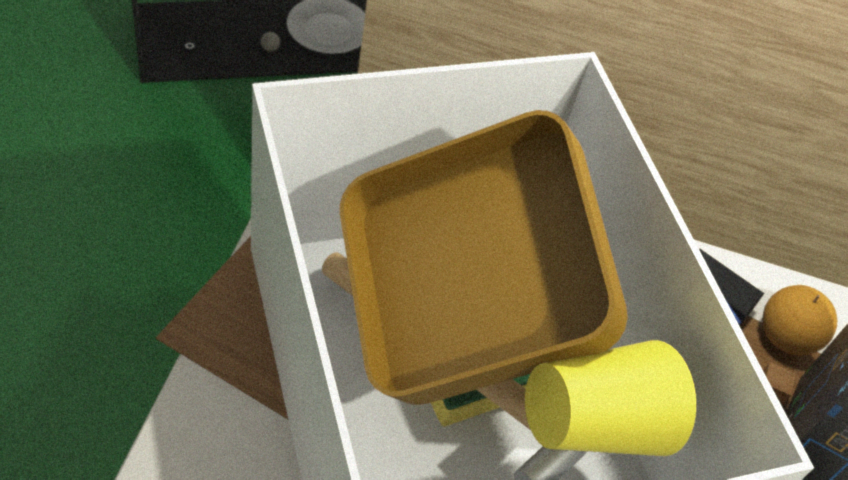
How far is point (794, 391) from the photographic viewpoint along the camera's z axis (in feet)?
3.196

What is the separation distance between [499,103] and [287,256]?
26.2 centimetres

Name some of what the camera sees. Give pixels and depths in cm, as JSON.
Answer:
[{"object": "tray", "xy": [480, 261], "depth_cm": 81.5}]

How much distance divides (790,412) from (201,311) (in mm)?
548

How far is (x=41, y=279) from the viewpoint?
1.735 m

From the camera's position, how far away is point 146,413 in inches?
63.52

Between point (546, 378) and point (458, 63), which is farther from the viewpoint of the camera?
point (458, 63)

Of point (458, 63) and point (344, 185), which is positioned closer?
point (344, 185)

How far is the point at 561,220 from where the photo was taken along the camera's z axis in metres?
0.798

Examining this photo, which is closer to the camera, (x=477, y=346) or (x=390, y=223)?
(x=477, y=346)

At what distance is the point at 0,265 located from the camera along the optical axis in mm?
1740

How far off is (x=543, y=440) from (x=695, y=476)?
0.153 m

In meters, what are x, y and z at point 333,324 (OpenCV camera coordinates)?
(-0.084, 0.078, 0.943)

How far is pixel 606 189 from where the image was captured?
2.941 feet

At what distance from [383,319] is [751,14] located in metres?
0.616

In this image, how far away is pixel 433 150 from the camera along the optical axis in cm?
82.0

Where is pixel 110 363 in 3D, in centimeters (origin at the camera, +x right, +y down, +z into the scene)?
(-50.9, 20.1, 165.7)

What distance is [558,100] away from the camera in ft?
3.038
